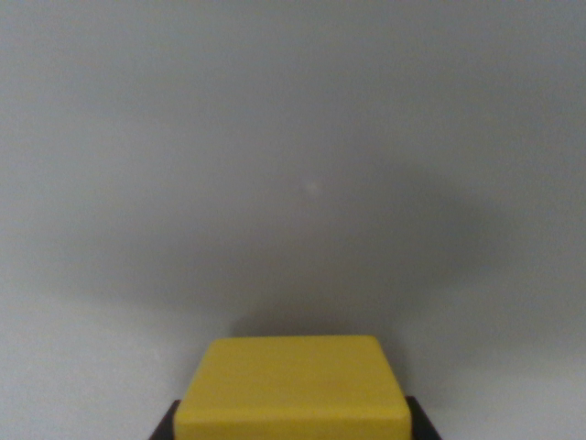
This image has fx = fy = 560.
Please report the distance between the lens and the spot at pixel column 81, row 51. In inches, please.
5.7 inches

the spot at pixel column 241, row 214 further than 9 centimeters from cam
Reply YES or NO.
YES

